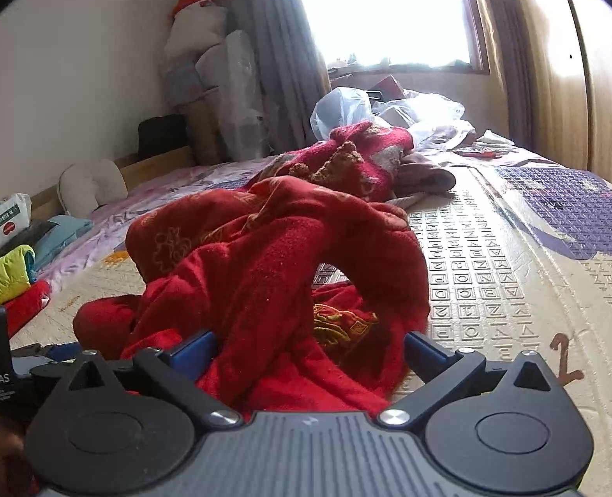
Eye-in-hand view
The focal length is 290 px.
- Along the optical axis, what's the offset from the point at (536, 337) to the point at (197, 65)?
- 142.4 cm
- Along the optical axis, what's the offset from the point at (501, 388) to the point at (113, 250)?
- 53.1 cm
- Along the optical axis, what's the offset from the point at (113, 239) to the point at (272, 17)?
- 80.0 cm
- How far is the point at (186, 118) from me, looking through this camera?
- 174.0 cm
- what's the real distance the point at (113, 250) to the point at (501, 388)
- 73.5 cm
